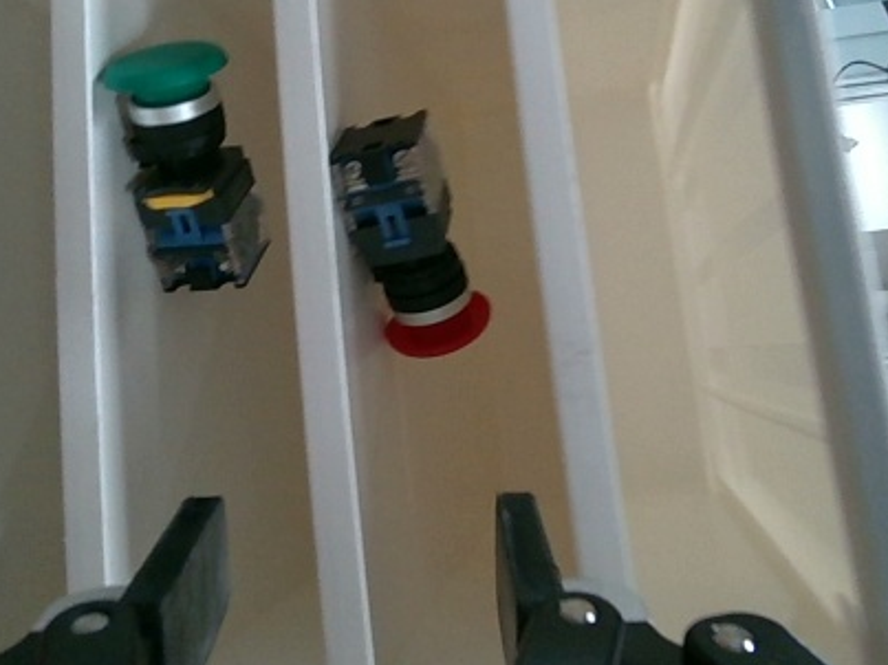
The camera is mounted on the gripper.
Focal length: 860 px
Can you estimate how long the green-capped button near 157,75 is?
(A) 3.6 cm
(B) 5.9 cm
A
